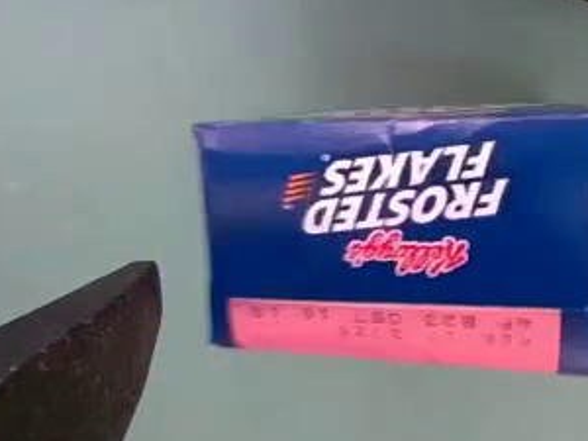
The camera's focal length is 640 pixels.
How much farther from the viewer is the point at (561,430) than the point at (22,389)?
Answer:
About 6 inches further away.
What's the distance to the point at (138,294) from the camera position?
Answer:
The depth is 4 inches.
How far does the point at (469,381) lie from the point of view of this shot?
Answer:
That's 9 inches.
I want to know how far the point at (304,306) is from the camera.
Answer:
4 inches from the camera.
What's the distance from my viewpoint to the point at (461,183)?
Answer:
Depth: 4 inches.
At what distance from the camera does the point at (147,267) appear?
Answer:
Roughly 4 inches from the viewpoint.
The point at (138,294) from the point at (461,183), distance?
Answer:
roughly 2 inches
